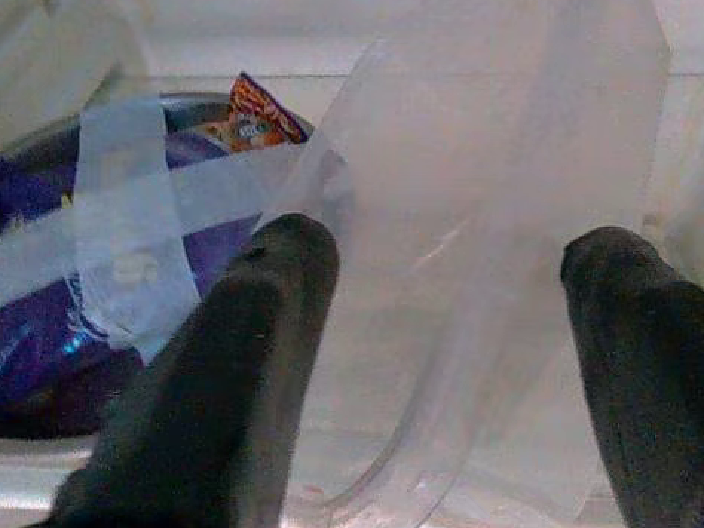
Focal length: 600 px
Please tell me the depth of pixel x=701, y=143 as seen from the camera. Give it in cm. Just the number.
34.6

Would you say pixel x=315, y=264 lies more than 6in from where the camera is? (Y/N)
N

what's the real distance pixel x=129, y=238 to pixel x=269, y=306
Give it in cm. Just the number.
18.0

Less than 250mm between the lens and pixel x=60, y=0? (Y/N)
N

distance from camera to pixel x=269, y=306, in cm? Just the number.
7.2

